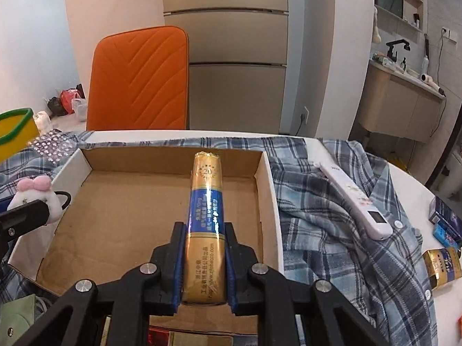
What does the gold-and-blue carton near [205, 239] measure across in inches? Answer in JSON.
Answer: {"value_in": 0.7}
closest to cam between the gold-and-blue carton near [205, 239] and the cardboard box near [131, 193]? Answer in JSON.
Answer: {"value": "gold-and-blue carton"}
